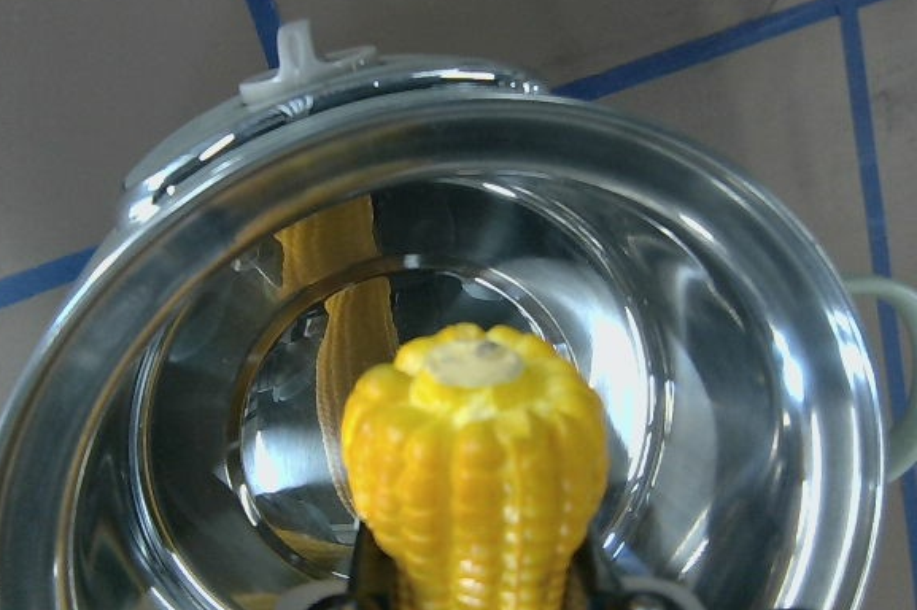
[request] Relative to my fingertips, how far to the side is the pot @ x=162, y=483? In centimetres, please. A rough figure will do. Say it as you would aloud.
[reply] Left: nine centimetres.
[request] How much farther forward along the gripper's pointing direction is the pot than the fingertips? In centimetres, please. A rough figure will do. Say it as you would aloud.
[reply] Seven centimetres.
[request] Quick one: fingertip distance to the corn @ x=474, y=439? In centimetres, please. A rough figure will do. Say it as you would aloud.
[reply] Five centimetres.
